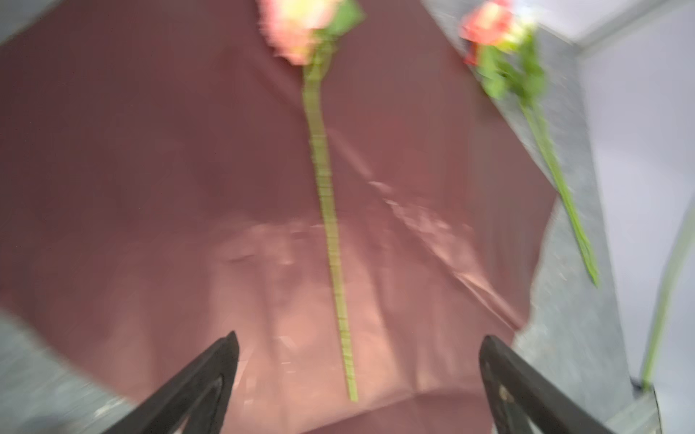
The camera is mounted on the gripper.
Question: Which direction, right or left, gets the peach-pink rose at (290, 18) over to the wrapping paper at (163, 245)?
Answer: Left.

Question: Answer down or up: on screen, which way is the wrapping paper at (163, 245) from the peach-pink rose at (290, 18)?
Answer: Down.

